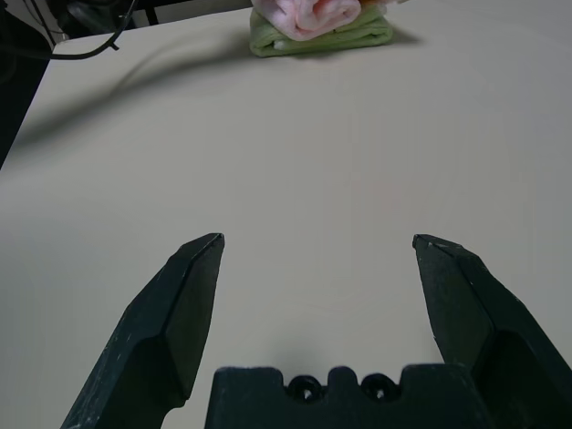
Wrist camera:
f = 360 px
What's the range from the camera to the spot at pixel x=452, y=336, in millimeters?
About 95 mm from the camera.
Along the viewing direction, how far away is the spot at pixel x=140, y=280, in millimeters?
I'd estimate 205 mm.
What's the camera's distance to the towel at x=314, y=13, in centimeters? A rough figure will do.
The towel at x=314, y=13 sits about 42 cm away.
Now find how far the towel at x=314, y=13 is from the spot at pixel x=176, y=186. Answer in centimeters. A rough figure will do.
About 29 cm, straight-line.
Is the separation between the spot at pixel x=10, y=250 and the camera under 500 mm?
Yes
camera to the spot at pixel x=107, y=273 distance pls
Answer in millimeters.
Somewhere near 211 mm.
